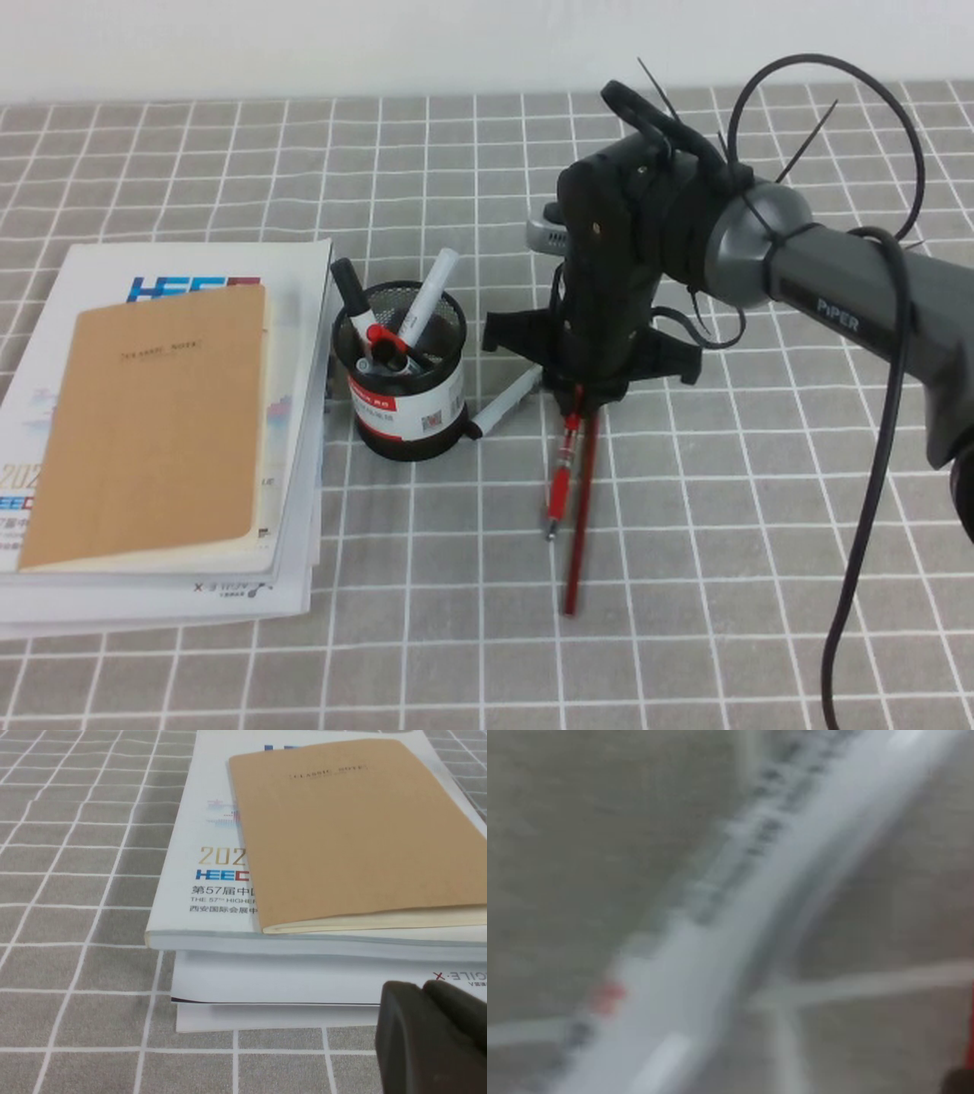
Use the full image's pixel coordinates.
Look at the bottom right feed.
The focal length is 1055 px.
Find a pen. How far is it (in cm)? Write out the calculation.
Pixel: (773, 842)
Opposite edges: (682, 877), (780, 951)
Size in the image = sqrt((780 - 682)^2 + (951 - 877)^2) = 123 px
Physical size ≈ 1.4 cm
Distance = focal length * physical size / size in the image = 1055 * 1.4 / 123 = 12.0 cm
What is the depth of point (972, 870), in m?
0.13
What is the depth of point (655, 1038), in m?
0.12
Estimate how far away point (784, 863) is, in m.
0.12
